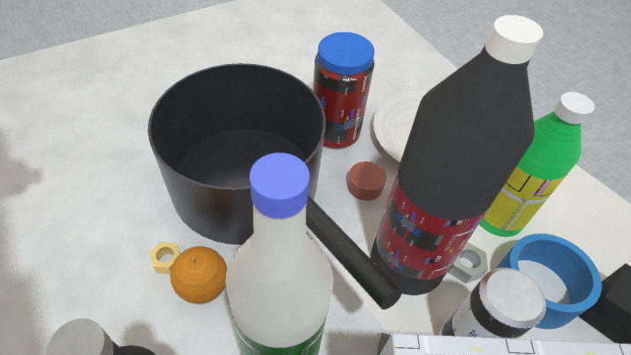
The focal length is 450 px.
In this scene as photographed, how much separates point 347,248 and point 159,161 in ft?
0.72

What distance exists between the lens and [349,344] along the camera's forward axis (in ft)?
1.56

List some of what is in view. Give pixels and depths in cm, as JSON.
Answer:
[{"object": "nut", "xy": [160, 252], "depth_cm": 51.7}, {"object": "cube", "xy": [630, 307], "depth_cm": 46.6}]

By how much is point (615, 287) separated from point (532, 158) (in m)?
0.16

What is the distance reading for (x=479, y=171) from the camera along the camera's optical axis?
1.125ft

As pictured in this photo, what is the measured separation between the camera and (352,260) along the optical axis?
1.264 feet

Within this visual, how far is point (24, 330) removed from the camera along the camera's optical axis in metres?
0.46

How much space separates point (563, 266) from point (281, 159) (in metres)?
0.44

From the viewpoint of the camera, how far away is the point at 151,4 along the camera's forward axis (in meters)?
1.98

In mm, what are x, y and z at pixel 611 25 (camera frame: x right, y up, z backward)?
(1268, 649, -2054)

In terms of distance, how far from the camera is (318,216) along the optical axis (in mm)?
422

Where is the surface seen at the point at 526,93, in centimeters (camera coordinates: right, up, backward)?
(14.4, 5.8, -32.3)

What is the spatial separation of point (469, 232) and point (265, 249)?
23.6 cm

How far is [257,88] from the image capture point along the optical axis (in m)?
0.60

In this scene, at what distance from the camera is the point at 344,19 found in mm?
849
